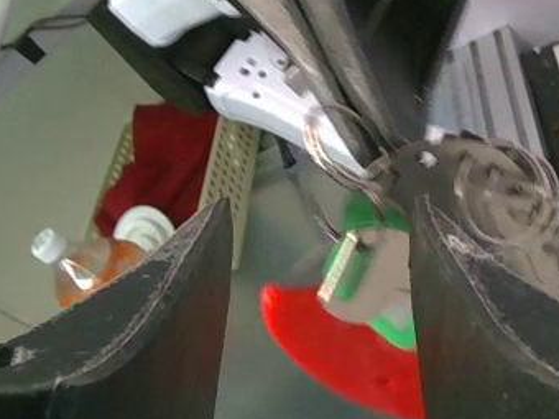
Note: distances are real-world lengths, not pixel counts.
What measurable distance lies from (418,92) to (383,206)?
0.036 m

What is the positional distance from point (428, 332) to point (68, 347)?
0.056 m

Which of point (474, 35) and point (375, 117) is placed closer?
point (375, 117)

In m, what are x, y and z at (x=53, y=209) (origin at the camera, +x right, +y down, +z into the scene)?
(-0.452, -0.003, 1.466)

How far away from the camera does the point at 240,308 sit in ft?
2.565

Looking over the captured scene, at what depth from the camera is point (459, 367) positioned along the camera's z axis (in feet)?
0.294

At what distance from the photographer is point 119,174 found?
0.963 meters

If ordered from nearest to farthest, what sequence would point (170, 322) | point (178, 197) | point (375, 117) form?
point (170, 322), point (375, 117), point (178, 197)

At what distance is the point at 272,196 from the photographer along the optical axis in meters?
0.859

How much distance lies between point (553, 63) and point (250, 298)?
1.324 ft

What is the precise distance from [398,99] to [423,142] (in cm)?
1.5

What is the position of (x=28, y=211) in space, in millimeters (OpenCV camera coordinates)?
(-502, 0, 1470)

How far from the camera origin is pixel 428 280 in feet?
0.370

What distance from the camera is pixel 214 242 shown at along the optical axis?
0.399ft

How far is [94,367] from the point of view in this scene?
7.3 centimetres

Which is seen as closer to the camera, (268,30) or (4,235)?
(268,30)

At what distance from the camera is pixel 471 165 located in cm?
15.6

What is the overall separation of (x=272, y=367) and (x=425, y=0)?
0.547 meters

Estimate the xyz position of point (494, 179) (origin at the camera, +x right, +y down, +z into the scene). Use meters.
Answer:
(0.048, -0.007, 0.156)

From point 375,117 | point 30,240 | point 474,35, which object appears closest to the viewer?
point 375,117

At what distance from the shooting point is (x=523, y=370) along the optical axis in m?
0.069

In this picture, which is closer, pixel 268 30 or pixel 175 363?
pixel 175 363

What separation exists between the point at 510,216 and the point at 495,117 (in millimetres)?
589
